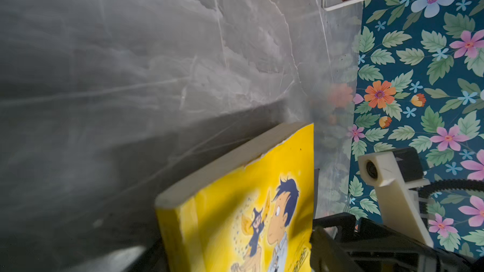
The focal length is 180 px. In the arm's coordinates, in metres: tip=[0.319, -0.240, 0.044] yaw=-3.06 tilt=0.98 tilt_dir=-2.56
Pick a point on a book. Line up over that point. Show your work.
Book: pixel (234, 215)
Where the gripper would land: (237, 234)
Error right in the picture ≈ -0.002 m
Error up in the picture ≈ 0.011 m
Picture right, in the arm's axes = (cos(yaw), sin(yaw)) = (cos(-3.06), sin(-3.06)) = (-0.997, -0.082)
Picture up, in the arm's axes = (-sin(yaw), cos(yaw)) = (0.082, -0.997)
Move = error right · picture right + error up · picture up = -0.002 · (-0.997, -0.082) + 0.011 · (0.082, -0.997) = (0.003, -0.011) m
New position = tip + move = (0.319, -0.240) + (0.003, -0.011) = (0.322, -0.251) m
Length of the move = √(0.003² + (-0.011)²) = 0.011 m
Lined up before moving (within 0.02 m)? 0.011 < 0.02, so yes
